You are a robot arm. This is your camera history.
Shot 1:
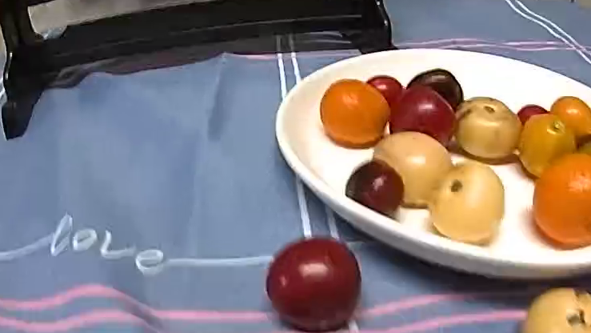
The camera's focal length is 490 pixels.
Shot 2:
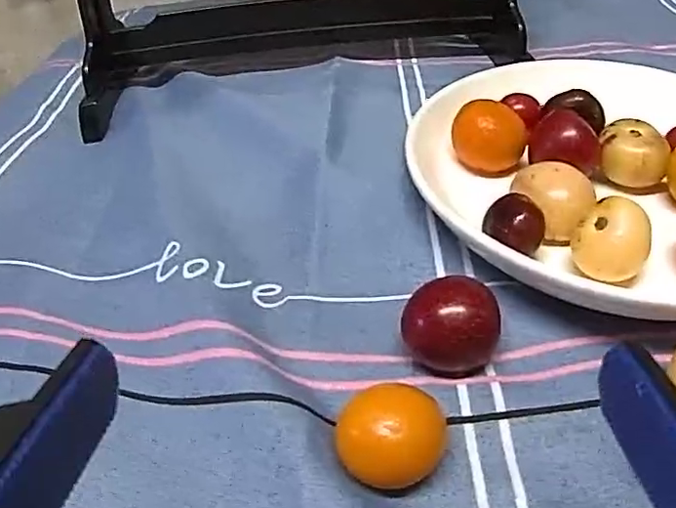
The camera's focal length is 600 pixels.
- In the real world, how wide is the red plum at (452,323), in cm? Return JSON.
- {"estimate_cm": 3.9}
